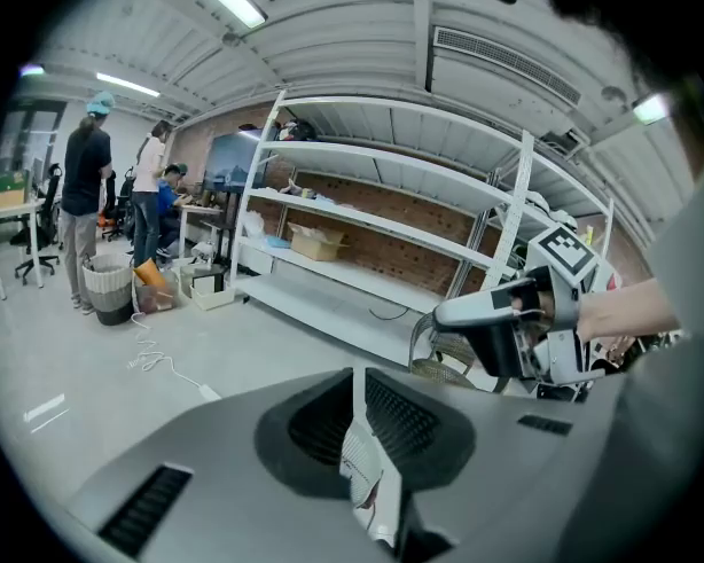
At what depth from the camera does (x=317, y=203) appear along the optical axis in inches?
44.98

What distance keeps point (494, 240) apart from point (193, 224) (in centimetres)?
456.2

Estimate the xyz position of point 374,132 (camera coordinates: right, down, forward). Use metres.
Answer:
(0.213, -1.389, 1.306)

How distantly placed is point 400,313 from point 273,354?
126.2 centimetres

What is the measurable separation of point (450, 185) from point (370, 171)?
2.136 ft

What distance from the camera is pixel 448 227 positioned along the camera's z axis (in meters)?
1.512

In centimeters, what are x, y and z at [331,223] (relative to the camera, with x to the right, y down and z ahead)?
(-22.0, -64.5, 183.2)

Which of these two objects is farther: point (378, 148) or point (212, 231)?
point (212, 231)

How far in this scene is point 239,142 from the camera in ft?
4.765

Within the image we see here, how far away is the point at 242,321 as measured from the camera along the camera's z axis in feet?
4.161

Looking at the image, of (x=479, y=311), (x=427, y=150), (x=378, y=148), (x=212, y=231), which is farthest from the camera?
(x=212, y=231)

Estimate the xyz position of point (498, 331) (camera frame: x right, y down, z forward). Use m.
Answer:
(0.136, 0.047, 0.129)

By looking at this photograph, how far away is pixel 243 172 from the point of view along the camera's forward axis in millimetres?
1498

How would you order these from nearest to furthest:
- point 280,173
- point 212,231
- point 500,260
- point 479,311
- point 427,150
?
point 479,311, point 500,260, point 427,150, point 280,173, point 212,231

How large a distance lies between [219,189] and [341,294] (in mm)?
1957

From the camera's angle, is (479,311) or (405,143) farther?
(405,143)

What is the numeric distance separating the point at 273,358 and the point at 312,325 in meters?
0.385

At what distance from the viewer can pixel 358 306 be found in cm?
184.7

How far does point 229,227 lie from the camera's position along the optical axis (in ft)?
5.452

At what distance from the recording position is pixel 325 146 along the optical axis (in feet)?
3.440

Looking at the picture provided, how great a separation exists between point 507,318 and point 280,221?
220.6 cm

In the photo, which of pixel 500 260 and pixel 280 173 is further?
pixel 280 173

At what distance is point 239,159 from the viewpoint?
4.880 feet
